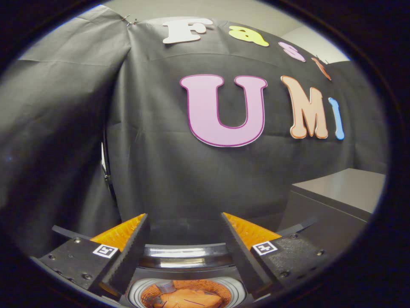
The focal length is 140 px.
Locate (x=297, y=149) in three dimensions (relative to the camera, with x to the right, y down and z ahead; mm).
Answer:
(368, -26, 466)

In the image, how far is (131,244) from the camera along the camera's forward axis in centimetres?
7.0

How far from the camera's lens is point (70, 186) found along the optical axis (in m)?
0.210

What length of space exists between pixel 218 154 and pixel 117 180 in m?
0.330

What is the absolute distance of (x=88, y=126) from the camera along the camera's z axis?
0.868 ft

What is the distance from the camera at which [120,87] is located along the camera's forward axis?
1.088 ft

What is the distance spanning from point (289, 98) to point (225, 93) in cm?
25.5

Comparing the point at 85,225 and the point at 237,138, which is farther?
the point at 237,138

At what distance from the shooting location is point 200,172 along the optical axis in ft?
1.507

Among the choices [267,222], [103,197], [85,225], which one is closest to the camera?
[85,225]

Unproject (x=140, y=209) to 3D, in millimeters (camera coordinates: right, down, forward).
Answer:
(-213, 212, 400)

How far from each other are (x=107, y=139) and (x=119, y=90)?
7.24 inches

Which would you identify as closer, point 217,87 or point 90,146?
point 90,146

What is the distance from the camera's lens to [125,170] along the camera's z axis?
353 millimetres

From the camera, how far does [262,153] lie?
463 mm

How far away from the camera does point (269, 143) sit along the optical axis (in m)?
0.459

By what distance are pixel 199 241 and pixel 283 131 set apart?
59.3cm

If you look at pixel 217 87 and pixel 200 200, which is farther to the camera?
pixel 200 200

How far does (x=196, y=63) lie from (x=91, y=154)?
19.27 inches

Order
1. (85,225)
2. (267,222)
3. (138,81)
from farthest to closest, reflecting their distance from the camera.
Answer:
(267,222), (138,81), (85,225)

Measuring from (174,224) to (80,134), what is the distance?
1.542ft

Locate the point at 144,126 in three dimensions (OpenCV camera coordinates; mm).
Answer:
(-195, -108, 420)

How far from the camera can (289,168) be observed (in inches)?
18.72
